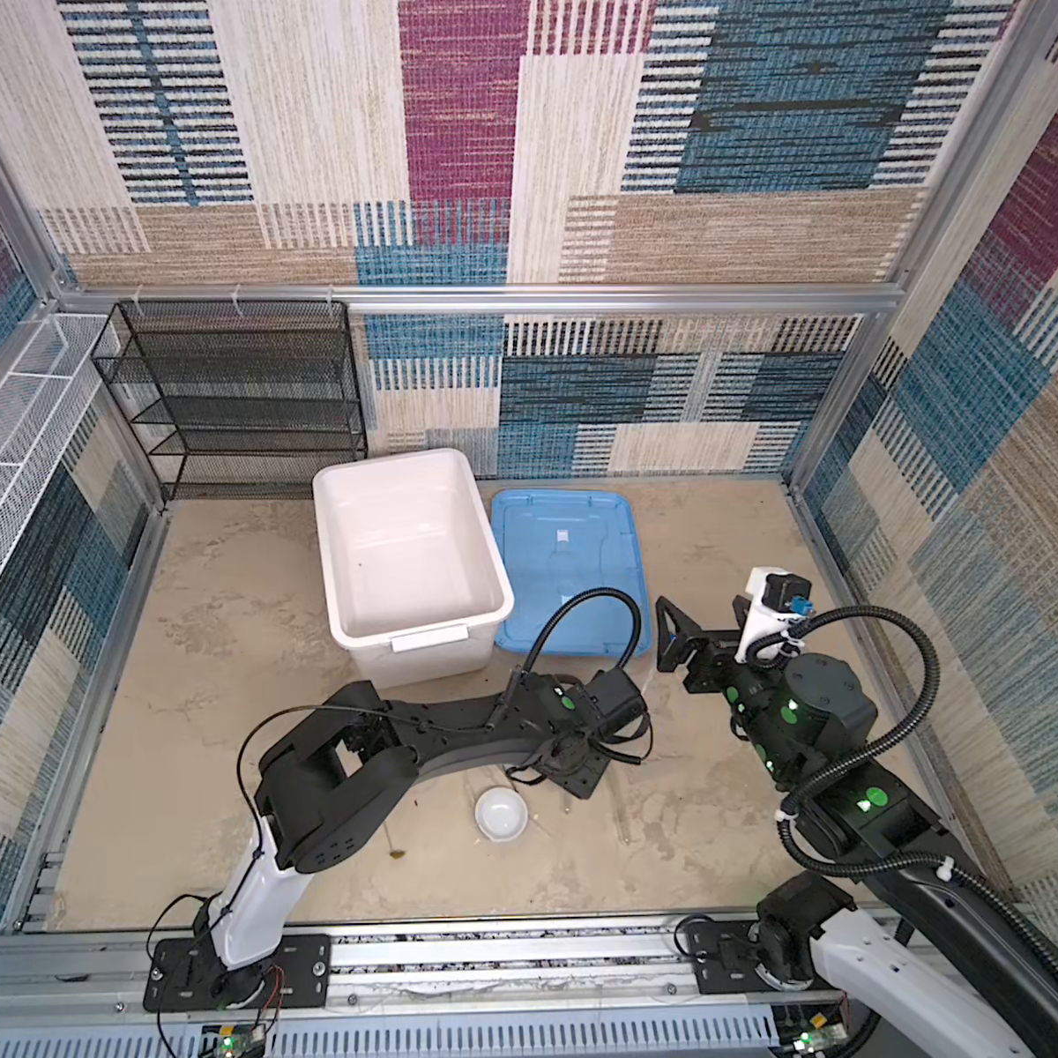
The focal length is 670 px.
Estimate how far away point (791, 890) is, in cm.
68.2
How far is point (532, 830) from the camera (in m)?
0.839
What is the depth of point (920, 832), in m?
0.518
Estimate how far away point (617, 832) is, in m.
0.841
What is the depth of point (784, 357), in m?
1.098
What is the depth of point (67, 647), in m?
0.978
